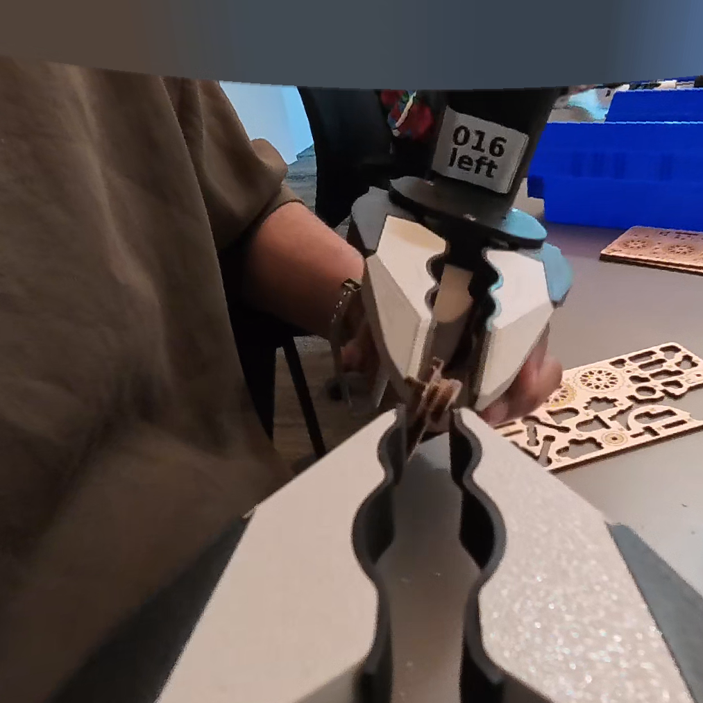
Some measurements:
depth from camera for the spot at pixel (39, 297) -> Close to 8.6 inches.
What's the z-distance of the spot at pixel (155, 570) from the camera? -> 9.3 inches or so.
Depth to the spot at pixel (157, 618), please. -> Roughly 3.0 inches from the viewpoint.
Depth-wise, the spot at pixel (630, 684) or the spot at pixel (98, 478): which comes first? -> Looks like the spot at pixel (630, 684).
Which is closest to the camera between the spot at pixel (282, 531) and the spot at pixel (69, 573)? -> The spot at pixel (282, 531).
